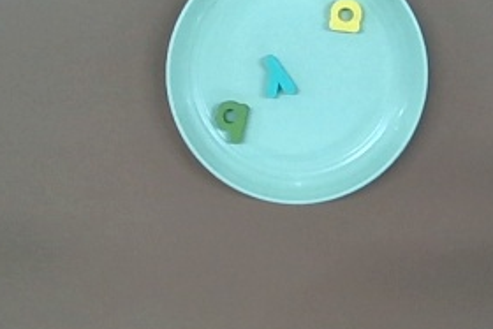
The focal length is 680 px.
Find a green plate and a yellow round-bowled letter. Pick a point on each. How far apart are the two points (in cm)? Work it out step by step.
Green plate: at (323, 131), depth ≈ 54.9 cm
Yellow round-bowled letter: at (344, 13), depth ≈ 52.4 cm
Offset in the image plane ≈ 9.1 cm
Depth offset = 54.9 - 52.4 = 2.5 cm
Straight-line distance = sqrt(offset in the image plane^2 + depth offset^2) = sqrt(9.1^2 + 2.5^2) = 9.4 cm
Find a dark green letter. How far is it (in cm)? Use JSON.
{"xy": [229, 116], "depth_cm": 54.4}
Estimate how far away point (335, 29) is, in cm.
52.4
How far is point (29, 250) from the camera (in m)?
0.584
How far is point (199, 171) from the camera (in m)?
0.564
